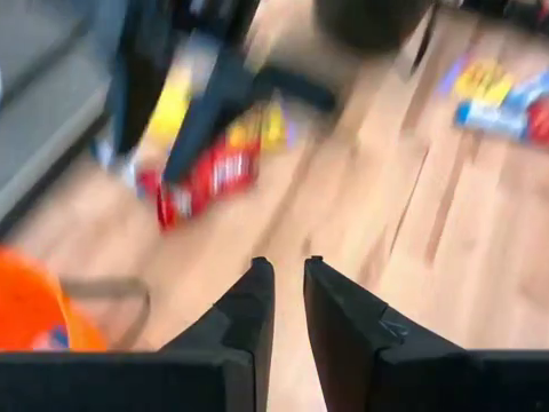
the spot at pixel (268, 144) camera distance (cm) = 44
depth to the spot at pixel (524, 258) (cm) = 41
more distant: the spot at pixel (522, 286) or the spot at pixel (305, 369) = spot at pixel (522, 286)
